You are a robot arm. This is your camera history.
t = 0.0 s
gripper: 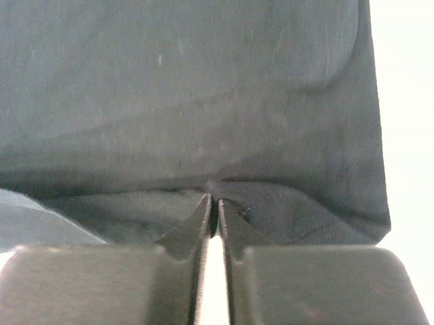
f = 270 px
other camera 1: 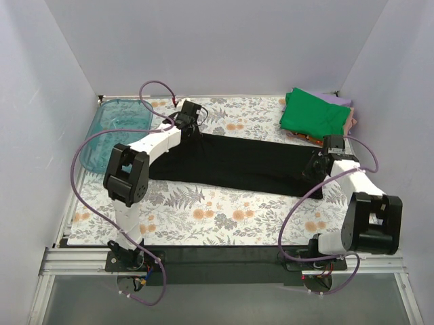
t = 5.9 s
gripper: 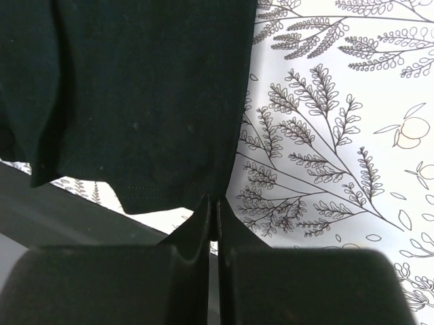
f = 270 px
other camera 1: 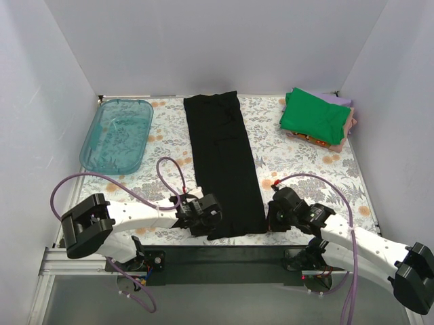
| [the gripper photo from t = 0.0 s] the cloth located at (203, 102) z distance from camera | 169 millimetres |
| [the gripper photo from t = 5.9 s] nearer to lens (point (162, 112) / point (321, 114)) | point (321, 114) |
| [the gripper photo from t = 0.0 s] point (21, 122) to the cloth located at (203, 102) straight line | 173 millimetres |
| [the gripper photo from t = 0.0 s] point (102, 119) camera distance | 201 millimetres |
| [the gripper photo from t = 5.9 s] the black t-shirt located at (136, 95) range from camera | 145 millimetres |
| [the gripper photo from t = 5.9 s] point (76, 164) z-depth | 184 millimetres |
